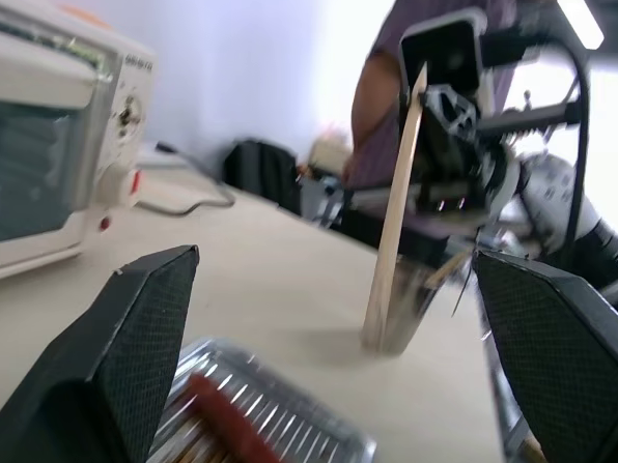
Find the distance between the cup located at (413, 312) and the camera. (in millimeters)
391 mm
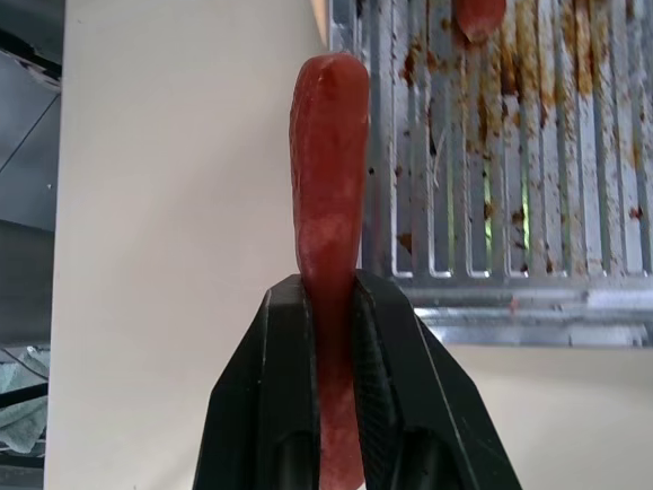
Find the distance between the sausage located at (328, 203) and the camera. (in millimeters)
84 mm
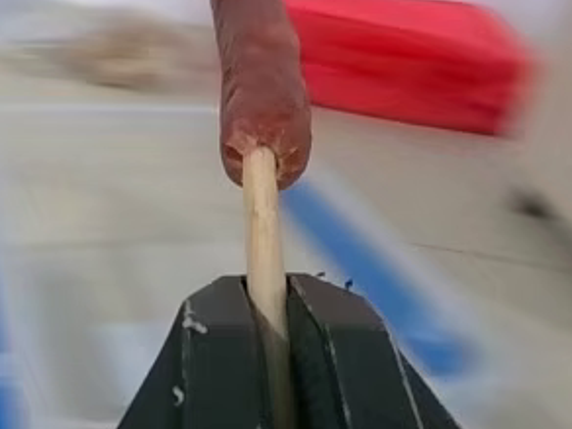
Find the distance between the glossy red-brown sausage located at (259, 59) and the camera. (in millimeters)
134 mm
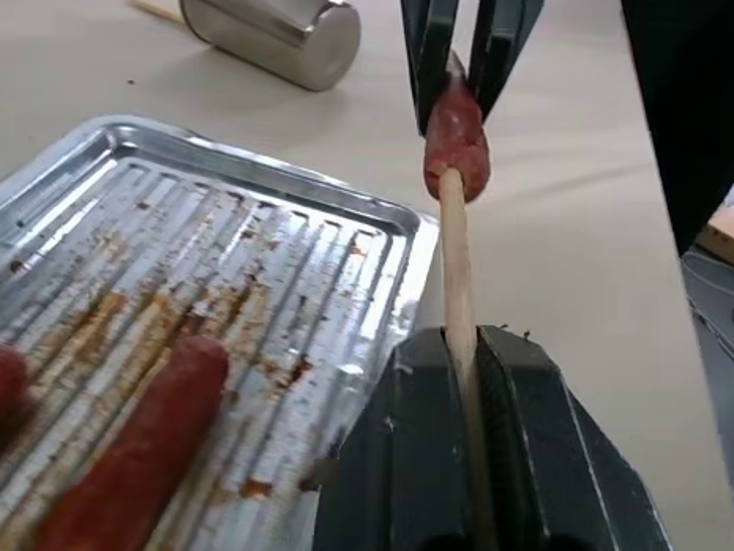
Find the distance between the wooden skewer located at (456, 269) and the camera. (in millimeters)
107 mm
